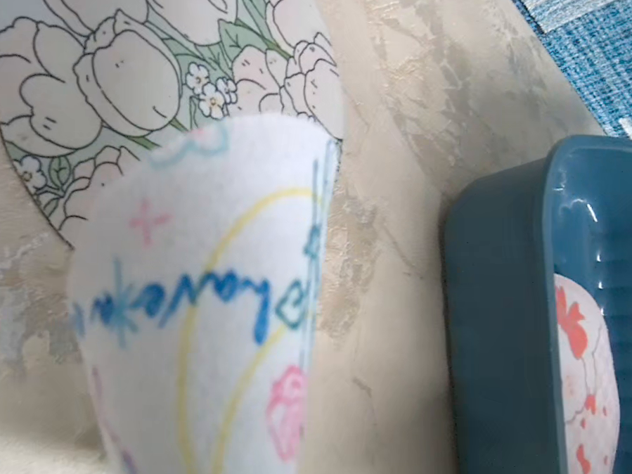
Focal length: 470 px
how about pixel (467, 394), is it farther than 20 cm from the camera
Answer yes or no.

yes

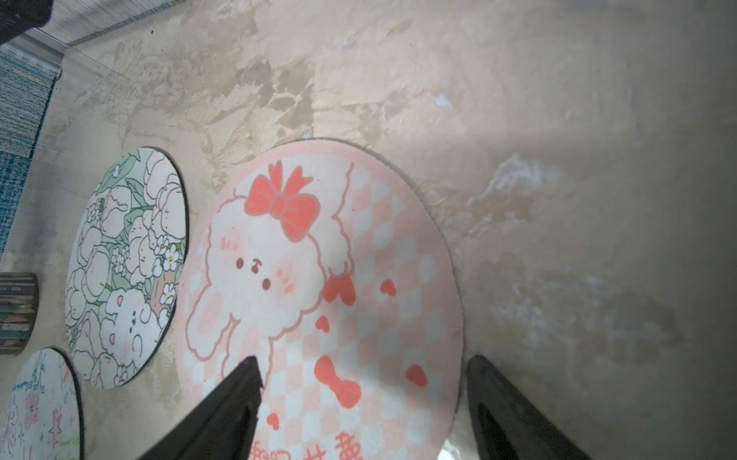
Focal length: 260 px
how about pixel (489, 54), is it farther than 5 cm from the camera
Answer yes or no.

yes

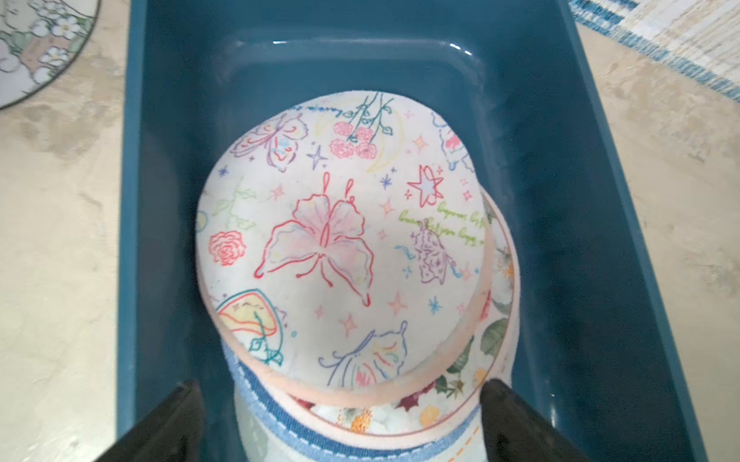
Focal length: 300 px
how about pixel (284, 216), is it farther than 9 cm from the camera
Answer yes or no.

yes

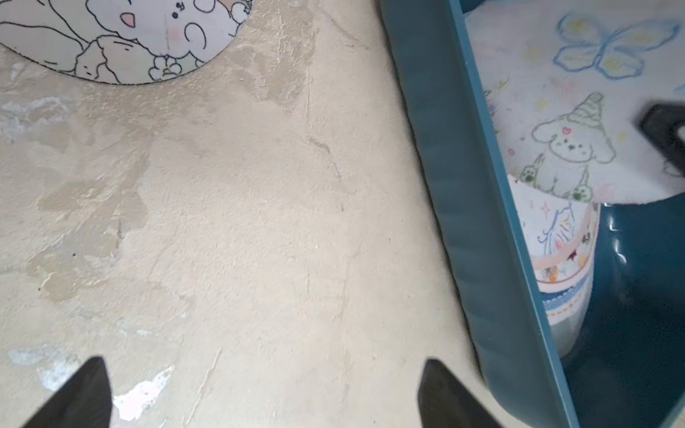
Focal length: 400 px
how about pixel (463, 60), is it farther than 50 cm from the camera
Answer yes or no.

no

